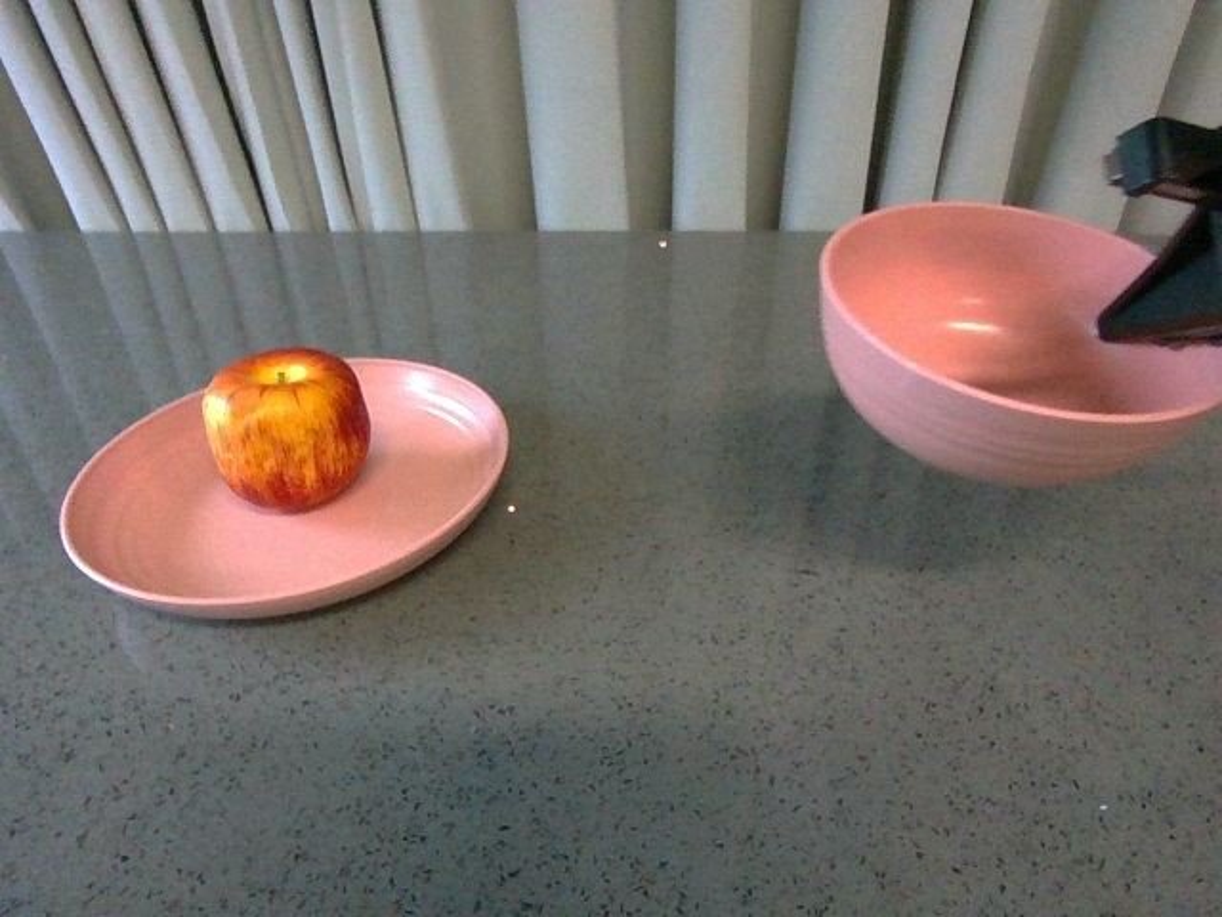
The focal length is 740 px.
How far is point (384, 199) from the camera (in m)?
0.686
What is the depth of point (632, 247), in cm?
68.0
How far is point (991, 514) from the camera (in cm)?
35.8
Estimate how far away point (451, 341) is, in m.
0.521
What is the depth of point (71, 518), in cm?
31.3
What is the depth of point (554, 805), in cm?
23.8
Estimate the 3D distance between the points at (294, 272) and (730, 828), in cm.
63.9
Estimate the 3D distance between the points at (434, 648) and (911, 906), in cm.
18.2
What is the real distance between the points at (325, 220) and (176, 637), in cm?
52.2
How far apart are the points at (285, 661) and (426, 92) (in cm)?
52.3
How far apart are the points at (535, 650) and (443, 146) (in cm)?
51.5
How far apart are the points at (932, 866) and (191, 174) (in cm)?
77.2
